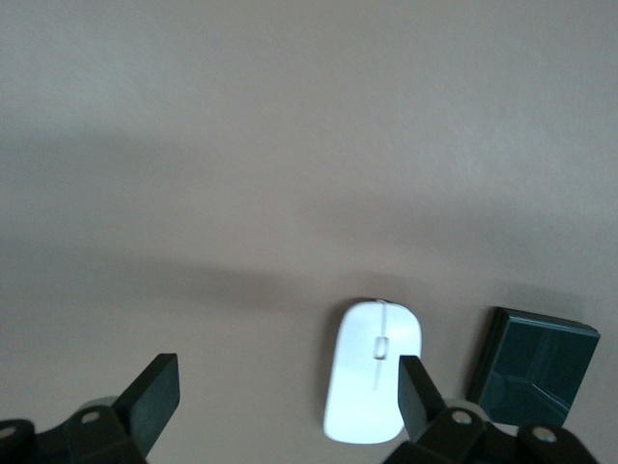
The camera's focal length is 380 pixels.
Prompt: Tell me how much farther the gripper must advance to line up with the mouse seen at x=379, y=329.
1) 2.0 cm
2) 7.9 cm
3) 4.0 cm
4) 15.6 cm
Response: 2

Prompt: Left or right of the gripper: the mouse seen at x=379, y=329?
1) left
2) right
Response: 2

